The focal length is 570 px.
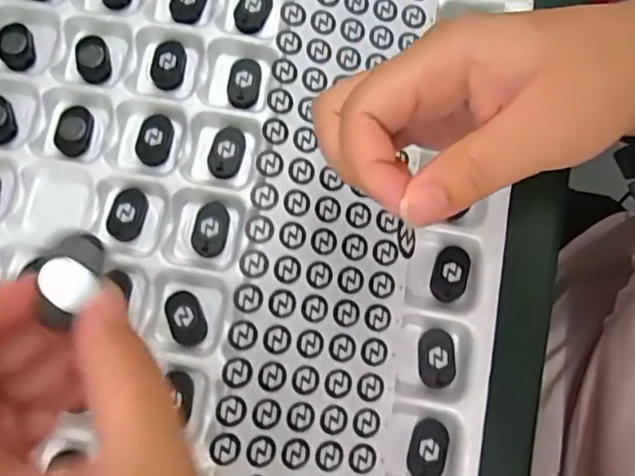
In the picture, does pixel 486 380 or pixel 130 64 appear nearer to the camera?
pixel 486 380

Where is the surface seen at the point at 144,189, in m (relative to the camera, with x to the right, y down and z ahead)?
(-0.095, -0.027, 0.313)

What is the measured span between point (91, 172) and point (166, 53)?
79 mm

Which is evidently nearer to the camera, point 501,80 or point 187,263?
point 501,80

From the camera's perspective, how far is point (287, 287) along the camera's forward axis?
10.83 inches

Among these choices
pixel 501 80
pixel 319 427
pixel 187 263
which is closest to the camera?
pixel 501 80

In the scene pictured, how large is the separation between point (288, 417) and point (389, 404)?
0.051 meters

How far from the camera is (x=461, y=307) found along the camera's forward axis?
295 mm

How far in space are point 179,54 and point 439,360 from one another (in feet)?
0.726

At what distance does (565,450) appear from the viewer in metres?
0.326

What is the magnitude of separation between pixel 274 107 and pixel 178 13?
0.309ft

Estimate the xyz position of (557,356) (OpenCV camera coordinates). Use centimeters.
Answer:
(15.2, 7.5, 36.2)

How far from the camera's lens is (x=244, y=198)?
303mm

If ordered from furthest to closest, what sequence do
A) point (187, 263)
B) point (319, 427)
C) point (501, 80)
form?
point (187, 263) → point (319, 427) → point (501, 80)

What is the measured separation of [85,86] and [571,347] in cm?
32.7

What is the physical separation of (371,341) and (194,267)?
102mm

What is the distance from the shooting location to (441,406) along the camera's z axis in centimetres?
28.4

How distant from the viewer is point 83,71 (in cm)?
31.9

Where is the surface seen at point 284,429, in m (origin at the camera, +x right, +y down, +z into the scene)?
(-0.015, 0.088, 0.267)

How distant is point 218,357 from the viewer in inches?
11.44

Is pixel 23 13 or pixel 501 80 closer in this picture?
pixel 501 80

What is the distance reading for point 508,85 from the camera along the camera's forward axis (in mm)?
183

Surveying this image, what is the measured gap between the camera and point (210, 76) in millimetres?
324
